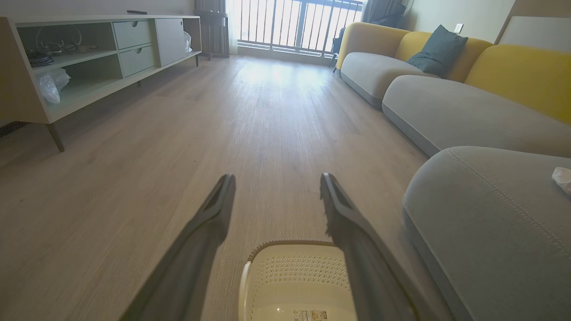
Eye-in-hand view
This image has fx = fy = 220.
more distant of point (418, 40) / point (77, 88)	Point (418, 40)
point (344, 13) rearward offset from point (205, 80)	1.31 m
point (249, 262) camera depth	0.44 m
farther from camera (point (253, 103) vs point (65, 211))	Point (253, 103)
